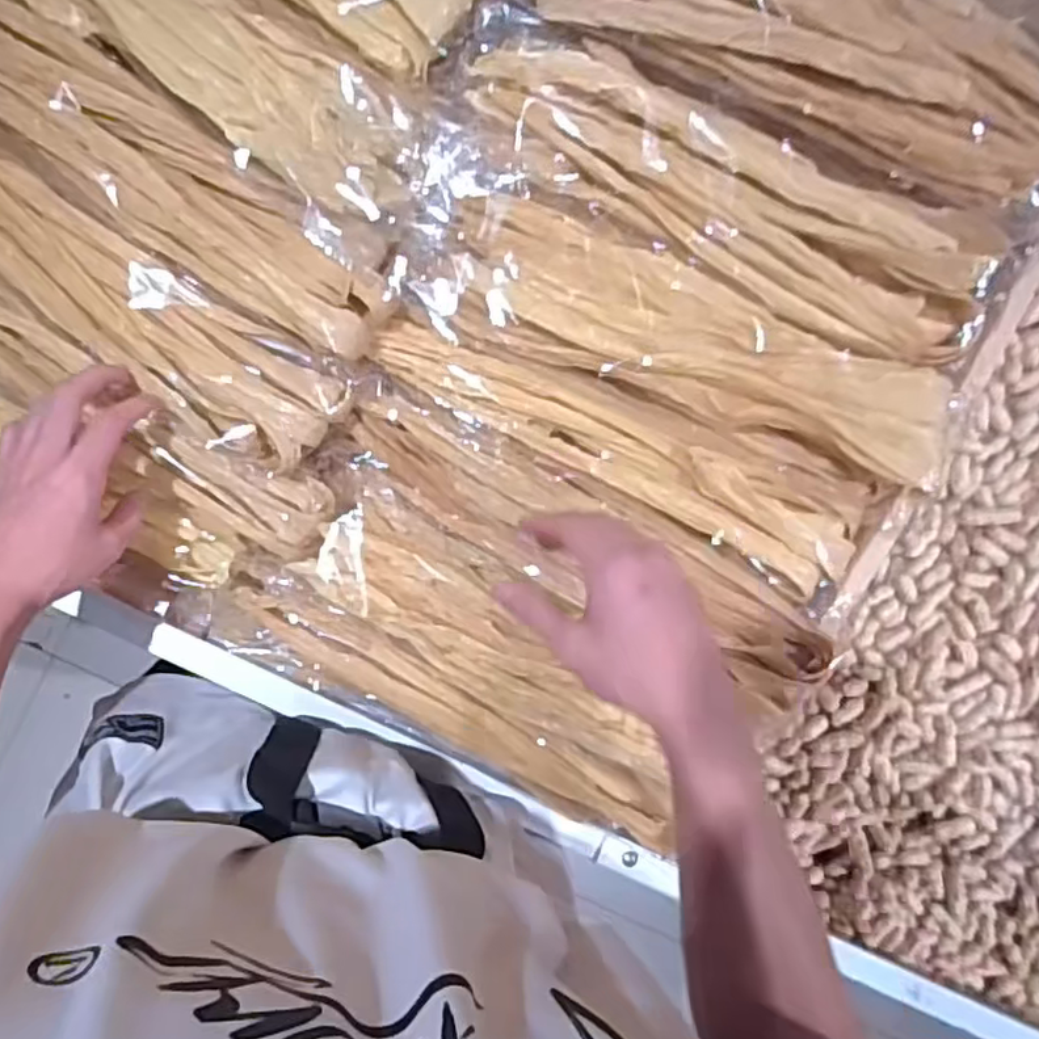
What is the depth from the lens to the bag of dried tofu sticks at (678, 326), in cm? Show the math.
Opposite edges: (470, 247), (942, 437)
Physical size parallel to the image plane ~ 32.6 cm
Apparent size = sqrt((942 - 470)**2 + (437 - 247)**2) = 509 px
Focal length ~ 810 px
Distance = focal length * physical size / apparent size = 810 * 32.6 / 509 = 51.9 cm
